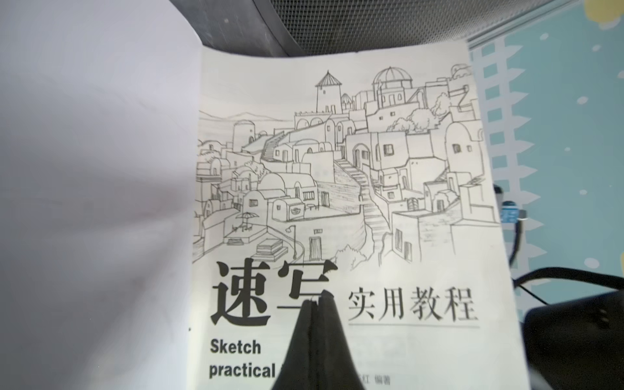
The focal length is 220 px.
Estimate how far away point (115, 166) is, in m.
0.093
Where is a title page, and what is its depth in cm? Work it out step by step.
Pixel: (337, 168)
Endpoints: (193, 215), (499, 215)
Size in pixels = 499 - 193 = 306 px
Real size ~ 19.0 cm
Distance = focal length * real size / size in pixels = 220 * 19.0 / 306 = 13.7 cm
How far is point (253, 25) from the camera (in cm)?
18.0
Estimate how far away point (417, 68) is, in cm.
15.6
